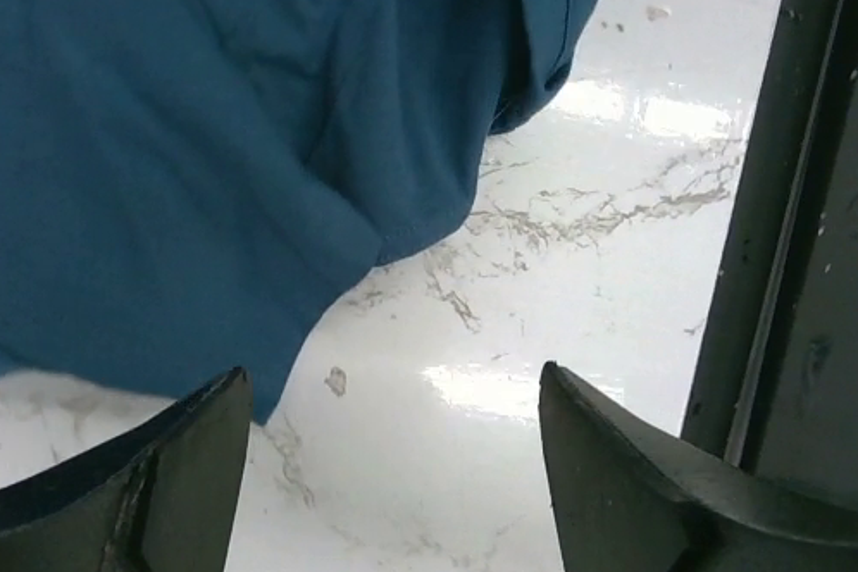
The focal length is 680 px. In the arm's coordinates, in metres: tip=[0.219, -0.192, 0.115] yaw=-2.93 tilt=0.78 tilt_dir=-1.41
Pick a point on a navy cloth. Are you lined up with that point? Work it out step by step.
Navy cloth: pixel (147, 116)
Where the gripper would land if lowered straight down: (384, 322)
Error right in the picture ≈ -0.068 m
Error up in the picture ≈ 0.067 m
Picture right, in the arm's axes = (cos(yaw), sin(yaw)) = (cos(-2.93), sin(-2.93)) = (-0.978, -0.210)
Picture up, in the arm's axes = (-sin(yaw), cos(yaw)) = (0.210, -0.978)
Move = error right × picture right + error up × picture up = -0.068 × (-0.978, -0.210) + 0.067 × (0.210, -0.978) = (0.081, -0.051) m
Target = tip + move = (0.219, -0.192) + (0.081, -0.051) = (0.300, -0.243) m
Length of the move = √(0.081² + (-0.051)²) = 0.096 m
Lined up (within 0.02 m)? 0.096 ≥ 0.02, so no
